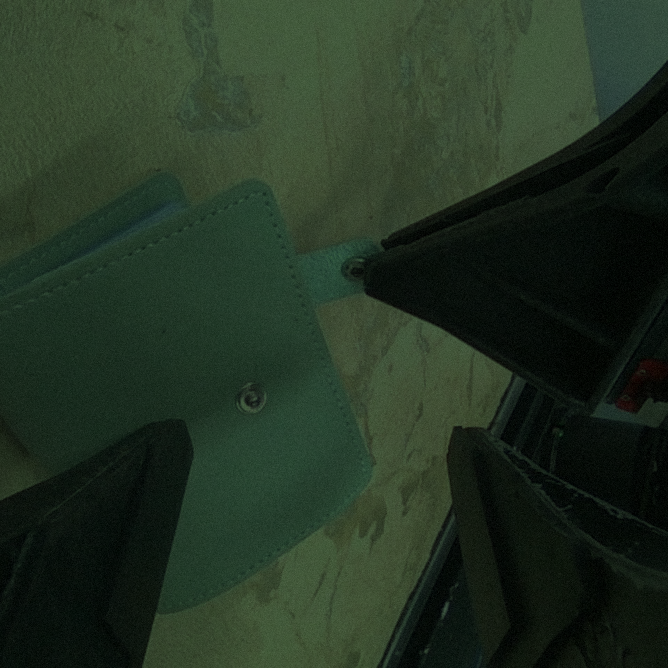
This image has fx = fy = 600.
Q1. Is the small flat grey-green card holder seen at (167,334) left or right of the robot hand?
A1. left

